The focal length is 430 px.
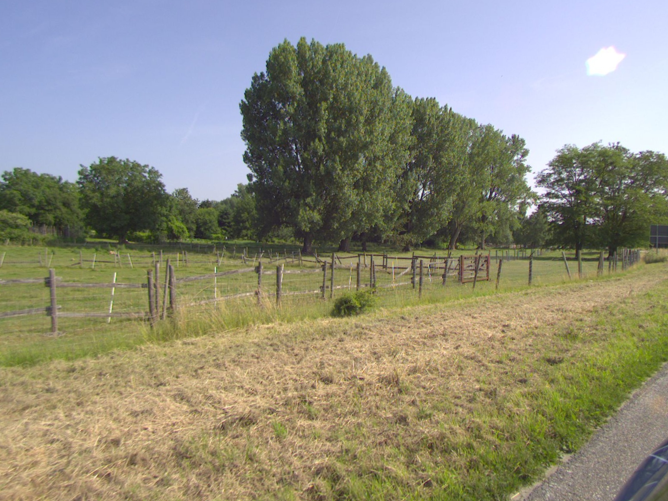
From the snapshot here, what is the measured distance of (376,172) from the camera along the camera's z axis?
6382cm

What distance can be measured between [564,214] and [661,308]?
71.8 metres

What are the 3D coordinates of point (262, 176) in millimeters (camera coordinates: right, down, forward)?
(-10778, -10650, 64080)

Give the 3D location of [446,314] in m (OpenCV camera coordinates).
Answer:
(2.69, 1.48, 10.47)

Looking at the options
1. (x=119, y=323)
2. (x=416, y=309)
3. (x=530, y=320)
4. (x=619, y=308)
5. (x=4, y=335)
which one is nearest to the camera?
(x=530, y=320)

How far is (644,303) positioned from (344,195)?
51315mm

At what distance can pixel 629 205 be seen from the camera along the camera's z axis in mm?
63695

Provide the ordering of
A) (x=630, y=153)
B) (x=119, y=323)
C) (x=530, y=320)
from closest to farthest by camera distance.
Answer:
(x=530, y=320) < (x=119, y=323) < (x=630, y=153)

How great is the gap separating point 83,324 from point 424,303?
936 cm

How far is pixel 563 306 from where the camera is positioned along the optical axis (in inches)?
393

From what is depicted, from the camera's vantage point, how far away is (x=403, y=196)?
8002 cm

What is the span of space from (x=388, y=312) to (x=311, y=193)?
161ft

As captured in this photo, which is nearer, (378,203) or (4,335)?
(4,335)

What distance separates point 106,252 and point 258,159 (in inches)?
968

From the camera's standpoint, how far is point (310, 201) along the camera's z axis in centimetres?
5785

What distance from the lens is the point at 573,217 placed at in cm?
6534

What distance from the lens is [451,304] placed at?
1273cm

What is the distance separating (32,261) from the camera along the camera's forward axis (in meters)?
40.5

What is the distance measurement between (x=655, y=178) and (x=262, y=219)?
60.8 m

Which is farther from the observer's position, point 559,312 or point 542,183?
point 542,183

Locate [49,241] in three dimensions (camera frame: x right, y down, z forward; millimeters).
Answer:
(-43038, -1312, 63245)

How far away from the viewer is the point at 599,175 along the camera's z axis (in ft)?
225

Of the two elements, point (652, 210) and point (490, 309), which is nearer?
point (490, 309)
